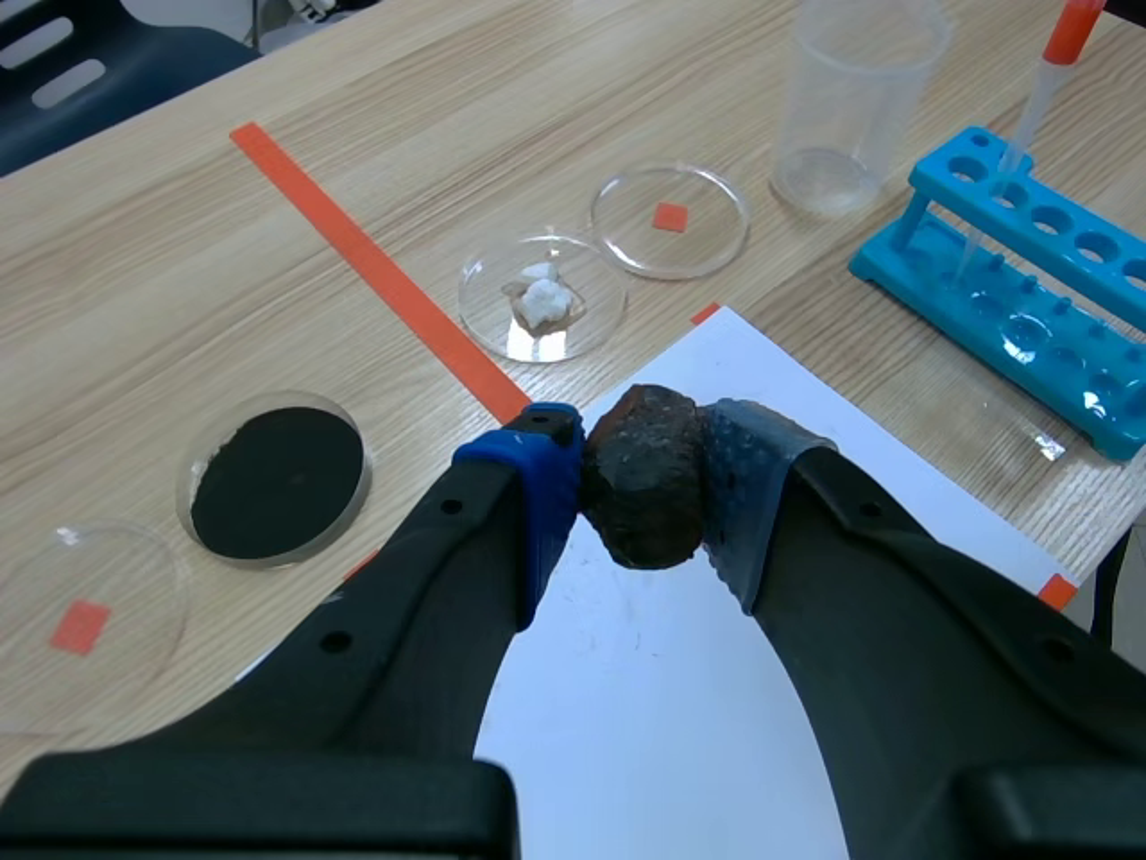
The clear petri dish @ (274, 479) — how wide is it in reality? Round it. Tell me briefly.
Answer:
Looks like 9 centimeters.
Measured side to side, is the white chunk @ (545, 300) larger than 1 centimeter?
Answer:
yes
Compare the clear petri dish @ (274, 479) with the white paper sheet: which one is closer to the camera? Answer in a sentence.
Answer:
That would be the white paper sheet.
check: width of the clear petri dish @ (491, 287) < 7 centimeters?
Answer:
no
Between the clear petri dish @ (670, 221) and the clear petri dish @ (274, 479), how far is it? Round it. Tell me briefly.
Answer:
Approximately 26 centimeters.
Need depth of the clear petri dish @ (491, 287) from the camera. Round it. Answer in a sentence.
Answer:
The depth is 40 centimeters.
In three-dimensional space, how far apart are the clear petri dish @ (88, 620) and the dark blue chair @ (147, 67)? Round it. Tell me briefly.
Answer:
Roughly 100 centimeters in a straight line.
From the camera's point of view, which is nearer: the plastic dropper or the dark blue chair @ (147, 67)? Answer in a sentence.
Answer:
The nearer one is the plastic dropper.
